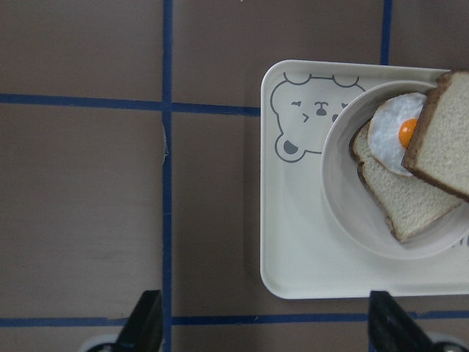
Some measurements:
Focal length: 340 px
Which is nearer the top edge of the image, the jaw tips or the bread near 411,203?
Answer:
The bread near 411,203
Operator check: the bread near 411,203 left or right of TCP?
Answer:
Right
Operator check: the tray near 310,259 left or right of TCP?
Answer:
Right
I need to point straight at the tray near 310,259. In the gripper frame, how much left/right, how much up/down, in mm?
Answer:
Right 75 mm; down 66 mm
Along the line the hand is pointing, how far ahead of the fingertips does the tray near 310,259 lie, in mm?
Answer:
Approx. 236 mm
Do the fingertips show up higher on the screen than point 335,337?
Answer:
Yes
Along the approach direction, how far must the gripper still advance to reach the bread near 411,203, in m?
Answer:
Approx. 0.209 m
